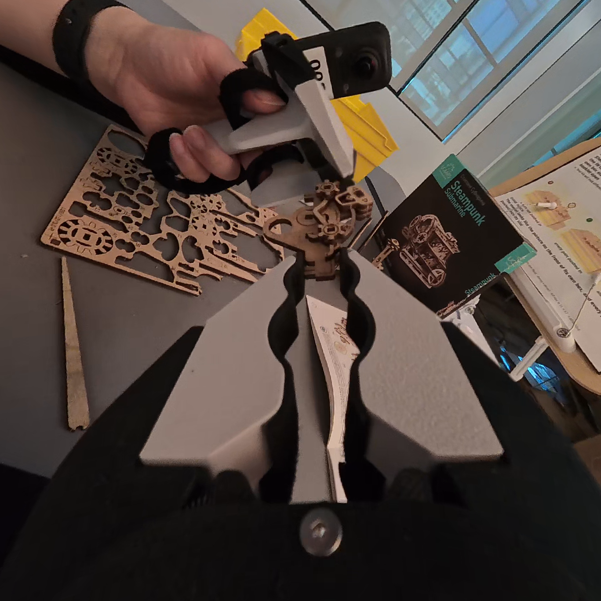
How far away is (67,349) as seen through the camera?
0.641 feet

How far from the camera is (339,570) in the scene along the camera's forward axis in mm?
48

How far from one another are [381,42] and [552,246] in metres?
0.348

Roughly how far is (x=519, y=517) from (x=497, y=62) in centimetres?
392.4

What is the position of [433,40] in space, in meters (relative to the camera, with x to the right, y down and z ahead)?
(1.088, -2.114, 2.690)

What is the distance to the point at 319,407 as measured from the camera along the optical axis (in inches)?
11.20

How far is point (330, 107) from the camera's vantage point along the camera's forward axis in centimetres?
18.0

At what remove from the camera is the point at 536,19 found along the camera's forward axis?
8.710 ft

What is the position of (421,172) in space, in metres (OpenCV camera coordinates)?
(1.267, -1.340, 3.517)

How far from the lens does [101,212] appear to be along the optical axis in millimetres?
259

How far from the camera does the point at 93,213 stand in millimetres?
257

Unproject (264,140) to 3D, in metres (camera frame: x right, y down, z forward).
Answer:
(-0.018, -0.085, 0.185)

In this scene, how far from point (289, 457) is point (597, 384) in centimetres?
33.5

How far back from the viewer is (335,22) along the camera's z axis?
2.518 m

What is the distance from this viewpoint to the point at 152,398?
0.257 ft

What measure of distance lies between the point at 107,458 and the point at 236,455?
23 millimetres

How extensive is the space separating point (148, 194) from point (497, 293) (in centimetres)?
433.6

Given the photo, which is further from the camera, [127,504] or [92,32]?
[92,32]

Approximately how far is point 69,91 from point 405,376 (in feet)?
1.231

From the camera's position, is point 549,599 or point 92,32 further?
point 92,32
